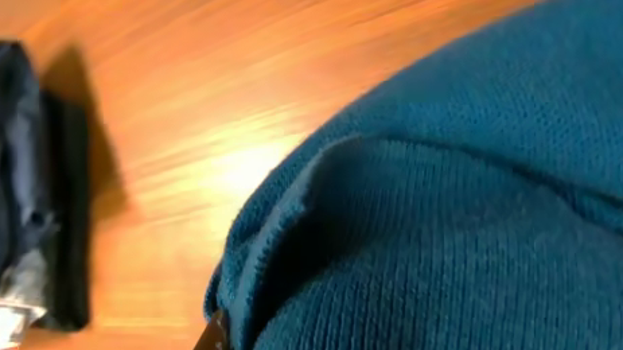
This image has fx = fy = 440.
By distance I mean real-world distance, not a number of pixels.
From pixel <238, 109> to pixel <205, 155> it is 0.05 m.
Of pixel <205, 155> and pixel <306, 113>, the one sitting further away is pixel <205, 155>.
Looking at pixel <140, 255> and pixel <386, 22>, the camera sits closer to pixel <386, 22>.
Seen from the camera, pixel <238, 109> lies at a depth of 0.35 m.
